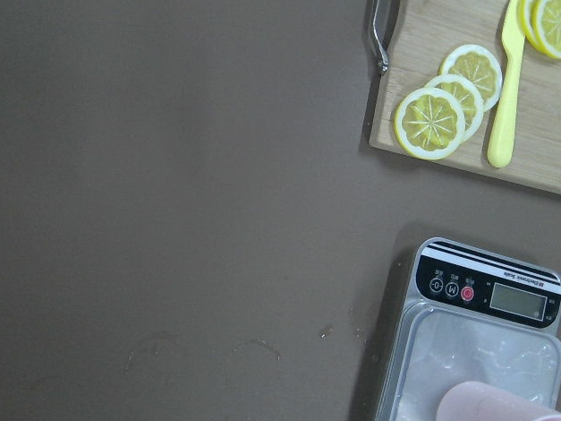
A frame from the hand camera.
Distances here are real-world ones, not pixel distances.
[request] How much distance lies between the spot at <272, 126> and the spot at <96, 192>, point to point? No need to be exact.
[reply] It comes to 14 cm.
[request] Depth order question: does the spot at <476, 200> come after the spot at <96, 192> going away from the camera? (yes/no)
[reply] yes
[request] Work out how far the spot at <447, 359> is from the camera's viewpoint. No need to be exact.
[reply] 32 cm.
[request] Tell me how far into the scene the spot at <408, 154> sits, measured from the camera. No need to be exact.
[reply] 34 cm, roughly.
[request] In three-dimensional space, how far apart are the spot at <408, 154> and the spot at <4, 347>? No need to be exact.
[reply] Roughly 34 cm in a straight line.
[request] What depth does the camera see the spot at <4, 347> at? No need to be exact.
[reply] About 30 cm from the camera.
